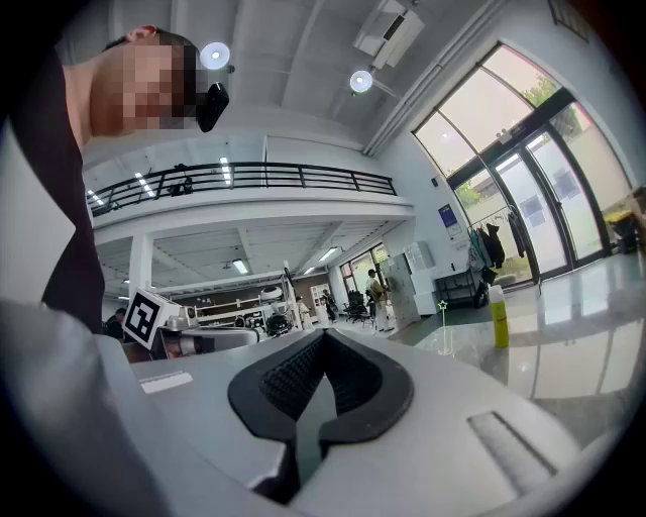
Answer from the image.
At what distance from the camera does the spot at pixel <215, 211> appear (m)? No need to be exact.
1.9 m
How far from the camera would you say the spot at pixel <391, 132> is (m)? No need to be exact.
3.3 m
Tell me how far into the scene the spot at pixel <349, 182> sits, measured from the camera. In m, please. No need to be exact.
3.2 m
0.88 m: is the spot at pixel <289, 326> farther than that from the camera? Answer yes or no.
yes
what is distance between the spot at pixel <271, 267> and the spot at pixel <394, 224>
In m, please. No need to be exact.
4.3 m
